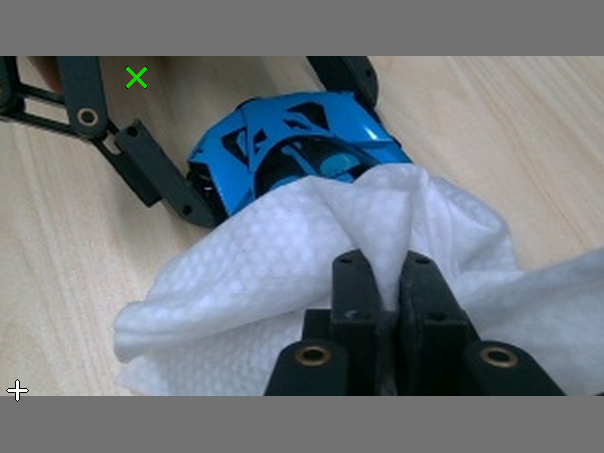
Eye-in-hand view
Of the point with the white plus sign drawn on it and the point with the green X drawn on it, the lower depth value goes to the point with the white plus sign drawn on it.
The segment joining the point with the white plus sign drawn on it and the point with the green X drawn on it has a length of 134 mm.
